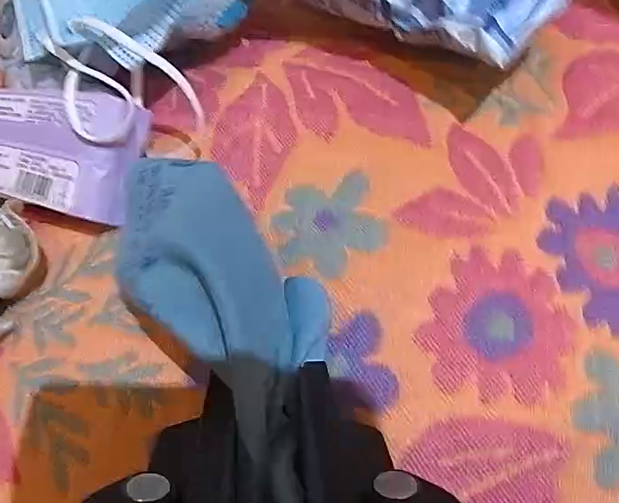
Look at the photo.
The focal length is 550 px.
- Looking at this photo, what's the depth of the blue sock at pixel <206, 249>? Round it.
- I'd estimate 0.13 metres.
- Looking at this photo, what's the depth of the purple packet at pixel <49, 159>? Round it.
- I'd estimate 0.17 metres.
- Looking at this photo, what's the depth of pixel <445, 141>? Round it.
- I'd estimate 0.17 metres.
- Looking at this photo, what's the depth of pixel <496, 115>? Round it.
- I'd estimate 0.17 metres.
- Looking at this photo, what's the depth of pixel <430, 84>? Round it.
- I'd estimate 0.18 metres.
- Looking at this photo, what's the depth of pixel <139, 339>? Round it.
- I'd estimate 0.15 metres.
